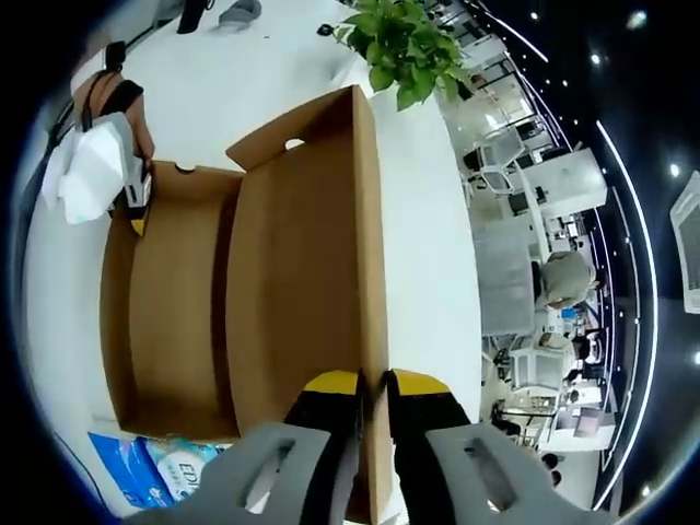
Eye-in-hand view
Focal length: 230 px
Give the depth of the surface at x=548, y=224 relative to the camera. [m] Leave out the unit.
3.38
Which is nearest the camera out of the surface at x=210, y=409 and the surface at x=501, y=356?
surface at x=210, y=409
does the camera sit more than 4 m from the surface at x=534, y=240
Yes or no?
no
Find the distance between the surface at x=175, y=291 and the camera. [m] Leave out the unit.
0.22
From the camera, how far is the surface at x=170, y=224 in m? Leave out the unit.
0.22
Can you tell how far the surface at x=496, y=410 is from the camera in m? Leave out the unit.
2.44
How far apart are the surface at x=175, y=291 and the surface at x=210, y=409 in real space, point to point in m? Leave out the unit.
0.17
